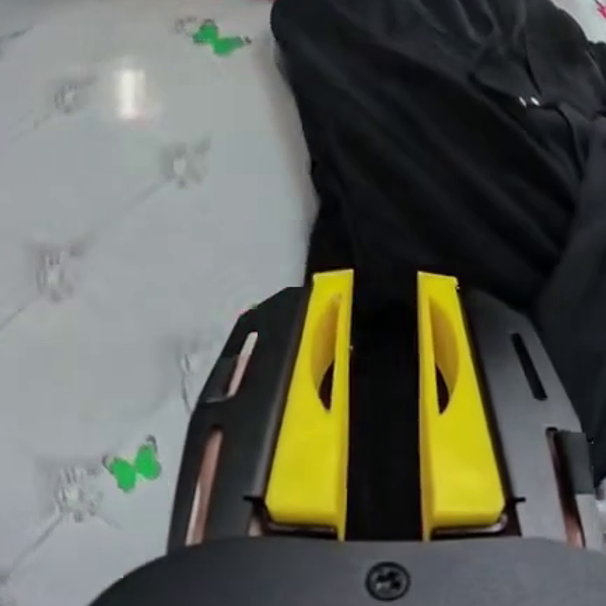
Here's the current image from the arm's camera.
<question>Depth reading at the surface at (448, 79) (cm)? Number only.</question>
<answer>31.2</answer>
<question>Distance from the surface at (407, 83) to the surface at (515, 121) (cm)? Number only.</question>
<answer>12.8</answer>
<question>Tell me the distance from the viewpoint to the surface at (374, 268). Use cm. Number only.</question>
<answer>27.0</answer>
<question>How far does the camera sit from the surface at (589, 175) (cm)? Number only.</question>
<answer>33.6</answer>
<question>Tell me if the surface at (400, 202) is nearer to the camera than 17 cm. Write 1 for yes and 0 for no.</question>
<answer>0</answer>
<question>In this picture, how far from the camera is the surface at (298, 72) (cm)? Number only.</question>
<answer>30.3</answer>
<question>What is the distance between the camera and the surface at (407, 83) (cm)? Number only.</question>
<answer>31.2</answer>
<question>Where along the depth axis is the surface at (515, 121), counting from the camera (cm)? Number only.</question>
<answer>33.7</answer>
